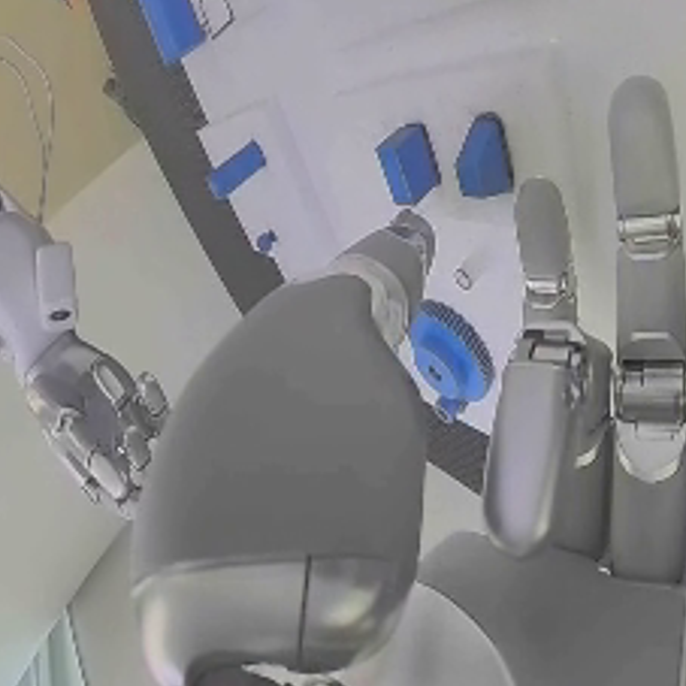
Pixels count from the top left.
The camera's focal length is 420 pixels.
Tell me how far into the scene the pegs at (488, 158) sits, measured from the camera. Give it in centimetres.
Approximately 11.8 centimetres
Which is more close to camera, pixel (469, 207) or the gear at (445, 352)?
Pixel (469, 207)
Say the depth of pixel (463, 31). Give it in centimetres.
Approximately 11.3 centimetres
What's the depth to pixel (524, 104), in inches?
Approximately 4.3 inches
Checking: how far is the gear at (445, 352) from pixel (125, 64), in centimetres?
Approximately 60.0 centimetres
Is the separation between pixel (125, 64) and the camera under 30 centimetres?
Nope
